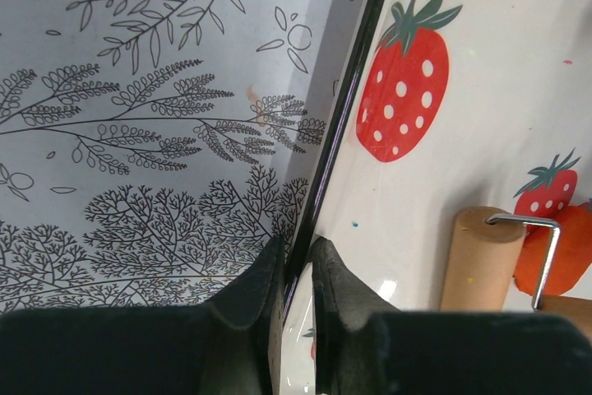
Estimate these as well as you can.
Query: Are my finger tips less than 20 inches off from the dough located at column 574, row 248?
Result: yes
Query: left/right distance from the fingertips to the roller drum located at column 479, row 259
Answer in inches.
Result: right 3.4 inches
